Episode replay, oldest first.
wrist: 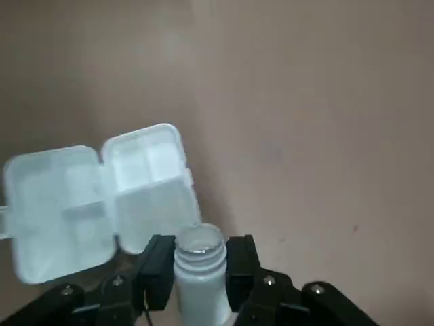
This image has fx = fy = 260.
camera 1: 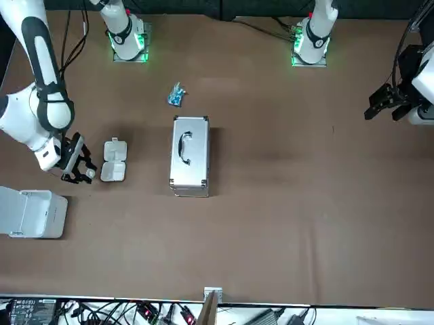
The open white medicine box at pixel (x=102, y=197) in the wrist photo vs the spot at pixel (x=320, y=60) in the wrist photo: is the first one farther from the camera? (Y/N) N.
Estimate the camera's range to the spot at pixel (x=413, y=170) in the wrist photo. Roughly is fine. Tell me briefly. Somewhere near 29 cm.
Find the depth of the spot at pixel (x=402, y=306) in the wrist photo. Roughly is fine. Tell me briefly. The spot at pixel (x=402, y=306) in the wrist photo sits about 26 cm away.
